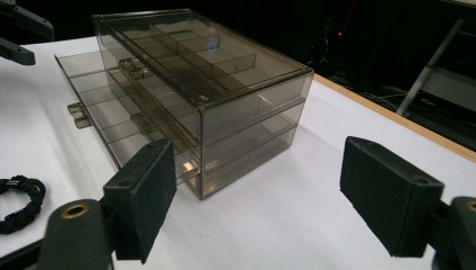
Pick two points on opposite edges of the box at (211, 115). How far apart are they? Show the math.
Real size ~ 27.0 cm
Endpoints: (83, 54), (282, 150)
Size in pixels = sqrt((282 - 83)**2 + (150 - 54)**2) = 221 px
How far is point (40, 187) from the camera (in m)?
0.213
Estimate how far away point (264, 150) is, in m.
0.257
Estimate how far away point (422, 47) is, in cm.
148.0
